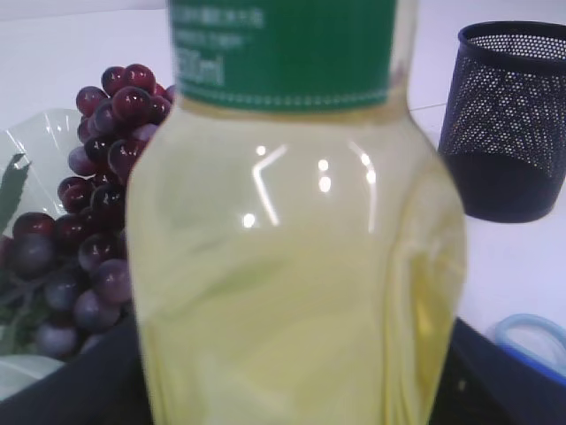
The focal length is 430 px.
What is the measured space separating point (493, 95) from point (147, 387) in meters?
0.239

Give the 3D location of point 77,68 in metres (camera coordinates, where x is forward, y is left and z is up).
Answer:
(0.508, 0.238, 0.149)

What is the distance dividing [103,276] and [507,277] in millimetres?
192

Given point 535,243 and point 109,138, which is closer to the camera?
point 109,138

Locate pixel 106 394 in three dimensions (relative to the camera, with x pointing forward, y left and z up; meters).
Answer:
(0.070, 0.028, -0.031)

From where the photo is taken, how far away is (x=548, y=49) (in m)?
0.281

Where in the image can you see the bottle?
[293,265]

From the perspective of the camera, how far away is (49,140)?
0.930ft

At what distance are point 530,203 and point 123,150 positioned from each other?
0.761ft

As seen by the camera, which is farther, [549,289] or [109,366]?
[549,289]

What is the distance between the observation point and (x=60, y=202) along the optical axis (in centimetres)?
26.9

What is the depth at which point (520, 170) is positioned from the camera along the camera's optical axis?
0.259 m

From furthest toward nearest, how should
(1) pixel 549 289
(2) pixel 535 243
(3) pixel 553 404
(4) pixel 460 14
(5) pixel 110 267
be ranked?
1. (4) pixel 460 14
2. (2) pixel 535 243
3. (1) pixel 549 289
4. (5) pixel 110 267
5. (3) pixel 553 404

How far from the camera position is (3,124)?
38.6 cm

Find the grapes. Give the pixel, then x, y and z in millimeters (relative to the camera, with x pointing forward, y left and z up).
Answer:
[96, 204], at (202, 86, -3)

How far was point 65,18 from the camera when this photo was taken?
2.342ft

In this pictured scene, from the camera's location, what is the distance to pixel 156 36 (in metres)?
0.607

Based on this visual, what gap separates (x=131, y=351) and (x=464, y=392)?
60mm

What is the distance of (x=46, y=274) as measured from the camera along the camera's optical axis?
193 mm
